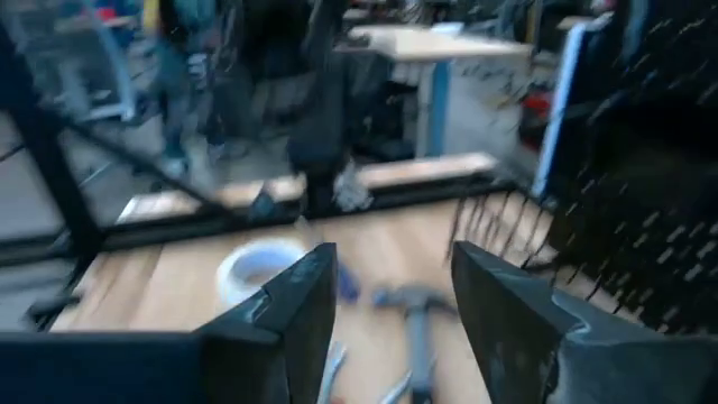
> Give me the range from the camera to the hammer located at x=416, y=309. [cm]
41.7 cm
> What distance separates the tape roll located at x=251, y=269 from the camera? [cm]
49.5 cm
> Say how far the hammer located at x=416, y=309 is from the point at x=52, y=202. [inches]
20.0 in
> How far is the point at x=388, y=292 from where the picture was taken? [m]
0.443 m
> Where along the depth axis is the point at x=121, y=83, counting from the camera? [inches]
82.0 in
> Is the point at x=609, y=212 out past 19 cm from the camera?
yes
